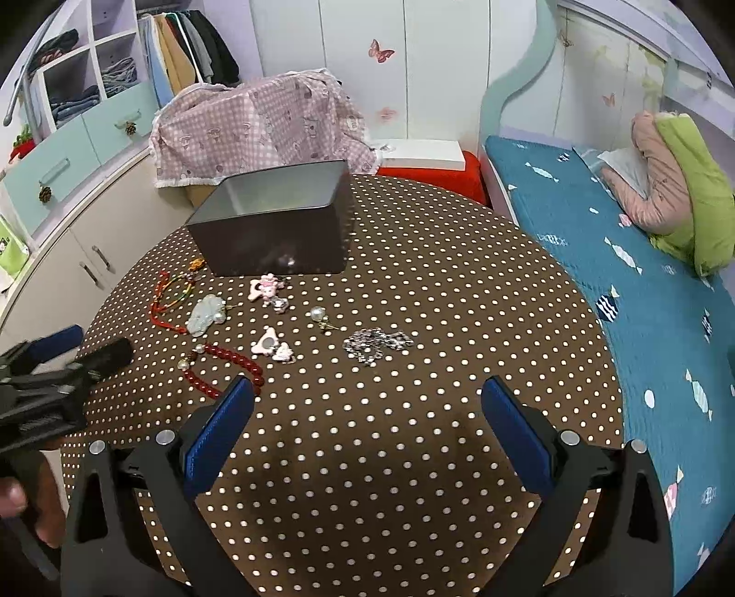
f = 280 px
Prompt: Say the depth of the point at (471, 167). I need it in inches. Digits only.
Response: 44.8

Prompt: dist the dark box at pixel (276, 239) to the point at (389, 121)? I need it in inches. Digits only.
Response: 53.4

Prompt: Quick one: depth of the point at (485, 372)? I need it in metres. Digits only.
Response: 0.173

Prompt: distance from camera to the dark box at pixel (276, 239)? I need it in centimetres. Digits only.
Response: 22.2

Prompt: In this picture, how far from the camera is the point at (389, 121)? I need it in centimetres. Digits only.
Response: 124.8

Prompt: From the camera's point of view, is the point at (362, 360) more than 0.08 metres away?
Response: Yes

